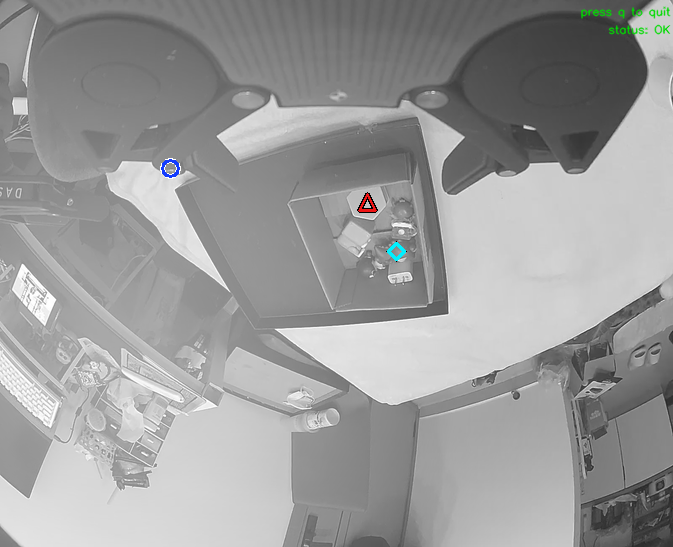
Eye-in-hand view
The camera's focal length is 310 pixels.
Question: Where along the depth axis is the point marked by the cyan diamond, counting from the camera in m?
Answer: It's roughly 0.470 metres from the lens.

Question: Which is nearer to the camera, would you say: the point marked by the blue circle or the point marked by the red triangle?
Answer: The point marked by the blue circle is in front.

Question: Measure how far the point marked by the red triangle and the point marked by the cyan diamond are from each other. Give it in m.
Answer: 0.107 metres

